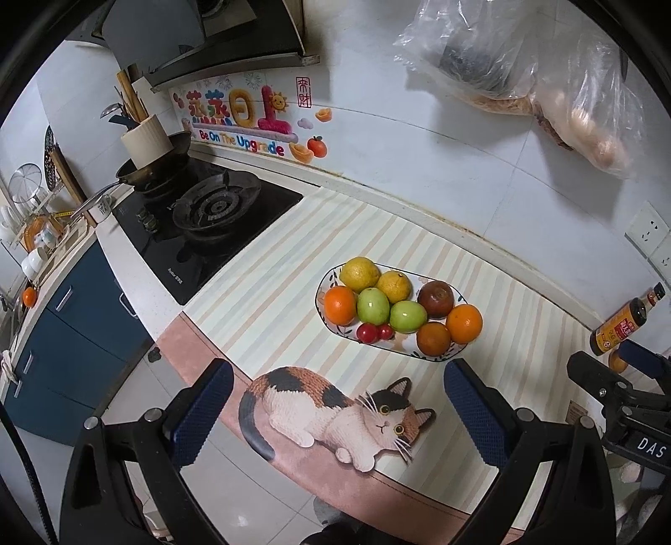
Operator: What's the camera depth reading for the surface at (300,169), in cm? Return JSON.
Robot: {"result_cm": 66.3}
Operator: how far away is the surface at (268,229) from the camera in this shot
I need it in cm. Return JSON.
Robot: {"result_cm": 57.8}
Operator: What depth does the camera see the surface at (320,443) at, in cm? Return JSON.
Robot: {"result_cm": 33.1}
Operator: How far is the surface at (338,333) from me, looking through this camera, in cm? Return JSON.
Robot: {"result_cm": 40.6}
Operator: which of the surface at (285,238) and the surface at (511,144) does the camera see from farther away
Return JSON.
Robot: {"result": "surface at (285,238)"}
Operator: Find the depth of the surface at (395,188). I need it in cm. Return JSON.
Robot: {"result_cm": 55.3}
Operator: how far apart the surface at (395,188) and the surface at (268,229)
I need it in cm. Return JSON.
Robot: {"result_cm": 31.0}
